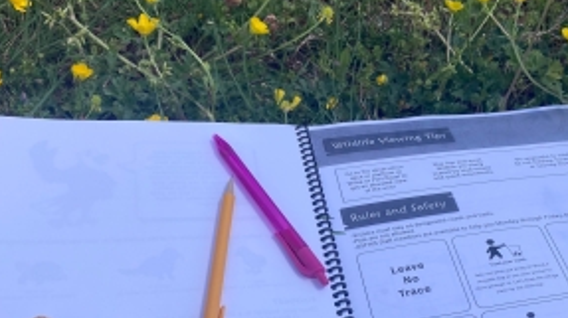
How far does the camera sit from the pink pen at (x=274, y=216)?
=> Looks like 71.2cm.
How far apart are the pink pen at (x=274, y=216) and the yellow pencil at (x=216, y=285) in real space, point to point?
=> 5.8cm
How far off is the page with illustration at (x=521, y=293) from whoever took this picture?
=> 70.3cm or so.
